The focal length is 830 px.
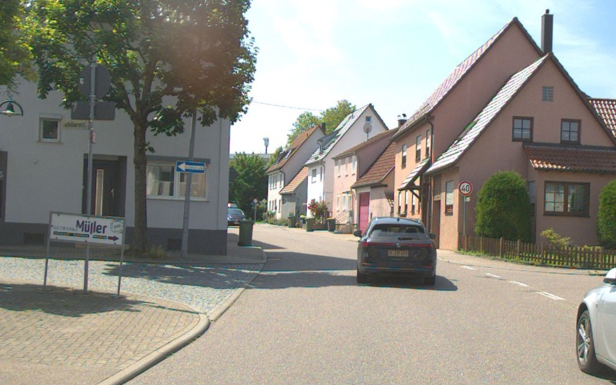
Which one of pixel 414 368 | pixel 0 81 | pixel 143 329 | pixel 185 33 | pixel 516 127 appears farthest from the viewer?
pixel 516 127

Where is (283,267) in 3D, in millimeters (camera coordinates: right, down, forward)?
(-709, 2055, 23804)

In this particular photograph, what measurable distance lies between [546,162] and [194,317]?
78.9ft

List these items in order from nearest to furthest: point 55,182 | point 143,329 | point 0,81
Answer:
point 143,329, point 0,81, point 55,182

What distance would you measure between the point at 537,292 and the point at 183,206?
11.8 metres

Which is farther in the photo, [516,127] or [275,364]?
[516,127]

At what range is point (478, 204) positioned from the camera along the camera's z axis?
3290 centimetres

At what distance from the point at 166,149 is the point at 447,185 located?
1546 cm

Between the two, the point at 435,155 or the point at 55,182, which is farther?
the point at 435,155

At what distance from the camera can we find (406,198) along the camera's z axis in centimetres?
4739

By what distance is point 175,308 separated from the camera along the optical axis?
518 inches

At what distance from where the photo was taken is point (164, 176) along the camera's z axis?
29.6 metres

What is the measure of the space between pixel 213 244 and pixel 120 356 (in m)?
16.9

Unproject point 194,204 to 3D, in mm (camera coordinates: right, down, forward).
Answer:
(-3474, 349, 25605)

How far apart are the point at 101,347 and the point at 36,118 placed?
16751mm

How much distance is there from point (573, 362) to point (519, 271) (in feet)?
54.6

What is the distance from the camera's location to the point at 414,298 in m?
15.4

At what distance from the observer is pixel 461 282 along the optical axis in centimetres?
1949

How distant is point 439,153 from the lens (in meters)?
39.6

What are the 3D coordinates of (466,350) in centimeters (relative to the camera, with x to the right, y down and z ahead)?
(185, 176, 953)

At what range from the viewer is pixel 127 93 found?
21.7 m

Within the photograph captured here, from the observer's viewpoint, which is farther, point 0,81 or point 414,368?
point 0,81

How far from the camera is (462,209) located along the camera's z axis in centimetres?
3424
